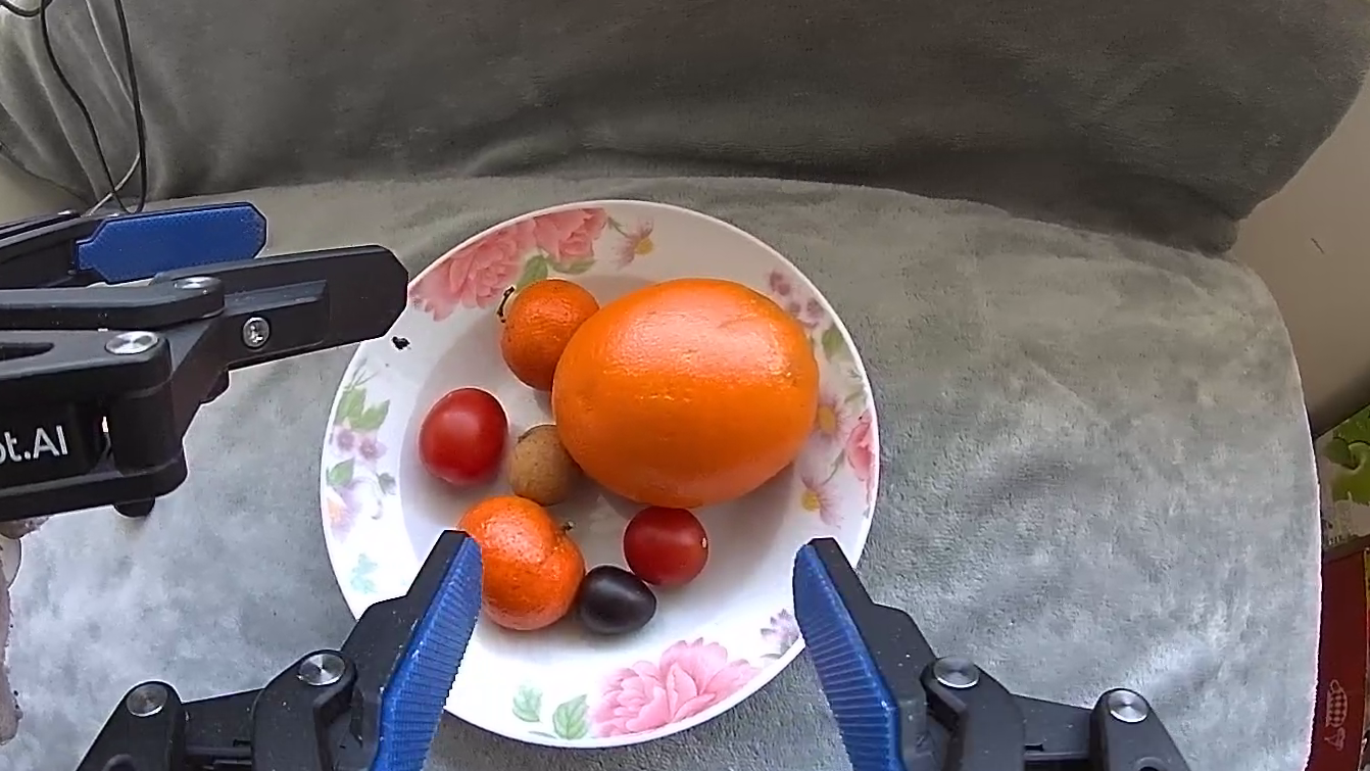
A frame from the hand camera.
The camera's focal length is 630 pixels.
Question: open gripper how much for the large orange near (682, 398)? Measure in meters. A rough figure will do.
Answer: 0.07 m.

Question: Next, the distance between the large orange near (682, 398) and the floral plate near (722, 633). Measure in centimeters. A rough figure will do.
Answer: 7 cm.

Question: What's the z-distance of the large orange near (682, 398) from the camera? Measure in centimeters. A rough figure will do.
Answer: 15 cm.

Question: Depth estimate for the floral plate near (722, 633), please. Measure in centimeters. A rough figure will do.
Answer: 17 cm.

